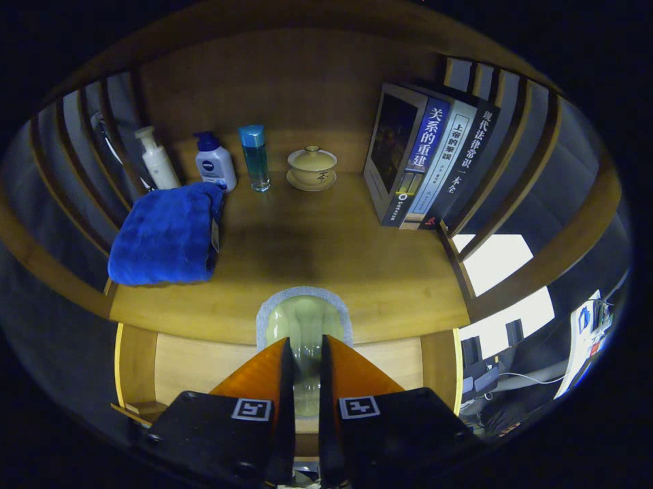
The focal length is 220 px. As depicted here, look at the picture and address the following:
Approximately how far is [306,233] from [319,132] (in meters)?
0.214

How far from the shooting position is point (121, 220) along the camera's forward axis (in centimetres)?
23.7

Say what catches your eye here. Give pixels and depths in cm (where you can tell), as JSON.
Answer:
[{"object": "folded blue towel", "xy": [168, 234], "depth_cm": 23.1}, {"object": "open drawer", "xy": [192, 363], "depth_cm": 27.5}, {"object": "wooden countertop", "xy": [335, 251], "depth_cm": 31.0}, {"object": "white pump bottle", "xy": [156, 159], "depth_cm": 26.3}, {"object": "blue clear bottle", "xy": [254, 157]}, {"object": "blue cap", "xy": [207, 141], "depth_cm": 27.0}]

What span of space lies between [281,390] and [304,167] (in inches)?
13.22

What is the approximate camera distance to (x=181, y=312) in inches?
8.83

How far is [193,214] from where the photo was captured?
0.245 m

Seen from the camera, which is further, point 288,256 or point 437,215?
point 437,215

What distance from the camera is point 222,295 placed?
9.82 inches

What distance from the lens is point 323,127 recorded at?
0.341m

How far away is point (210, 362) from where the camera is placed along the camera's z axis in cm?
28.5

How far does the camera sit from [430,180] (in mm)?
262

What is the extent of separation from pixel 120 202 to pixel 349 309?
0.390 metres

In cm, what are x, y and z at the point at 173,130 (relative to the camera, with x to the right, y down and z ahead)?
(-27.3, -24.9, 28.2)

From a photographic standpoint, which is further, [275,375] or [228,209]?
[228,209]

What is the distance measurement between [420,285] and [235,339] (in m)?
0.251

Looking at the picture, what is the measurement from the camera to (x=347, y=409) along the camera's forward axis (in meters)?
0.058

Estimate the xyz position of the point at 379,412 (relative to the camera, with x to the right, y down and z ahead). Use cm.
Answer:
(2.1, 6.6, 5.4)

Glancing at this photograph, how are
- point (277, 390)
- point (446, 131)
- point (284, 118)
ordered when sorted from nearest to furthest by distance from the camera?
point (277, 390) < point (446, 131) < point (284, 118)
